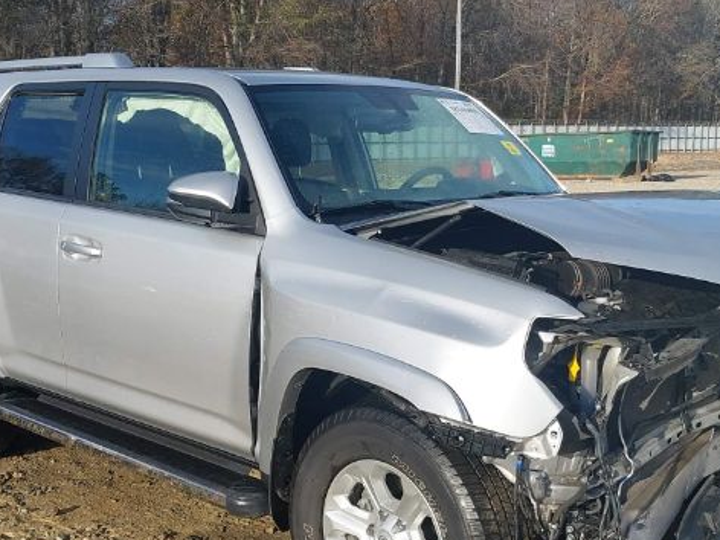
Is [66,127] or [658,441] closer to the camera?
[658,441]

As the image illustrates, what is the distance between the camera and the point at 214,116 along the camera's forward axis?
4.21 meters

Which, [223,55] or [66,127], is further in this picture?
[223,55]

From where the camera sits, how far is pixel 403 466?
3145 millimetres

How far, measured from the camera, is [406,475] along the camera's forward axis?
3.16 meters

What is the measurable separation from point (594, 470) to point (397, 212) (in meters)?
1.38

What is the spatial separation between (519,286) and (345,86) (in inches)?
69.8

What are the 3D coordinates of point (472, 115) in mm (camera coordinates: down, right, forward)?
(-760, 553, 5100)

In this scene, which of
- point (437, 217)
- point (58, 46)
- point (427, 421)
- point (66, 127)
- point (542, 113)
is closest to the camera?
point (427, 421)

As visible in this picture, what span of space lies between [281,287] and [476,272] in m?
0.74

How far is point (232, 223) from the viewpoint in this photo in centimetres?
388

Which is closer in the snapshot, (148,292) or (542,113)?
(148,292)

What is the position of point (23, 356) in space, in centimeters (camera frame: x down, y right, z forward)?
(41, -161, 489)

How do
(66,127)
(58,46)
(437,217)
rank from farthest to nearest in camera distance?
(58,46) > (66,127) > (437,217)

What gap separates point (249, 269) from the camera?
3.77 metres

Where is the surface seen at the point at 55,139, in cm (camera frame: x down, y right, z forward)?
(-61, -143, 486)

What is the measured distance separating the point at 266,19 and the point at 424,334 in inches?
1828

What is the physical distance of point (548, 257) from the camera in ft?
12.1

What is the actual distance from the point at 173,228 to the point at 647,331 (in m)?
1.87

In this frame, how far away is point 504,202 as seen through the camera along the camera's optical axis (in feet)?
13.0

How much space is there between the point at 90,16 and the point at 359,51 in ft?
46.4

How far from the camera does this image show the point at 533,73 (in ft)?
221

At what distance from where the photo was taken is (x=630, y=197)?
4.31 m
